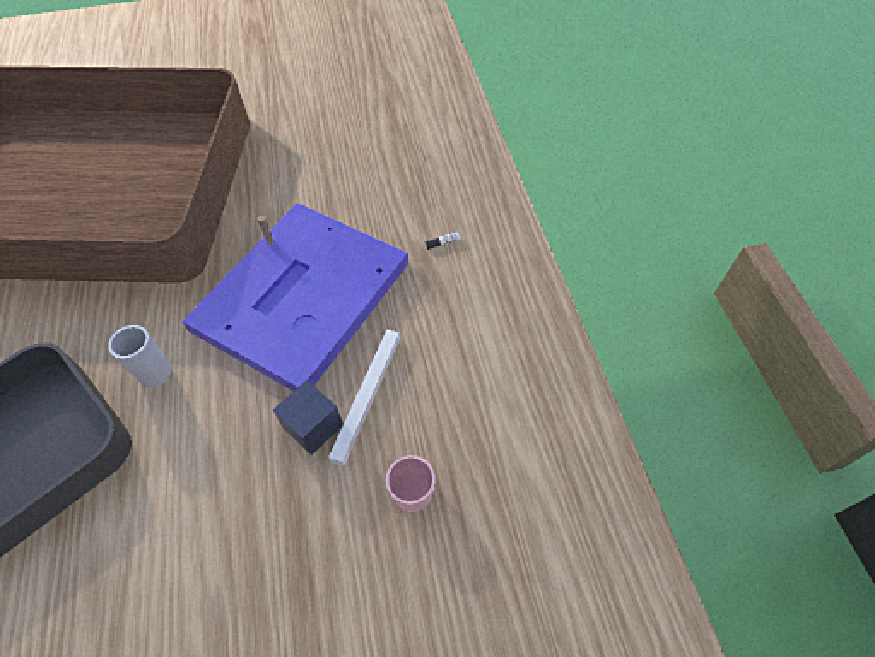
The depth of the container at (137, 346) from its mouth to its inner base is 6.3 centimeters.
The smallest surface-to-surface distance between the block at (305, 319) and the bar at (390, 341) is 3.5 centimeters.
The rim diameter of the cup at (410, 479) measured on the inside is 4.0 centimeters.
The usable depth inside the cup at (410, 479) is 3.4 centimeters.
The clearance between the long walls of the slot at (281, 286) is 2.3 centimeters.
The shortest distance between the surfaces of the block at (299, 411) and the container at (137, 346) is 14.4 centimeters.
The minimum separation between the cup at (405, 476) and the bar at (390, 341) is 5.1 centimeters.
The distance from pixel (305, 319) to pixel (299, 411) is 12.8 centimeters.
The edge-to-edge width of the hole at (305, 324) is 2.7 centimeters.
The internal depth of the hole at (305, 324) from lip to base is 0.3 centimeters.
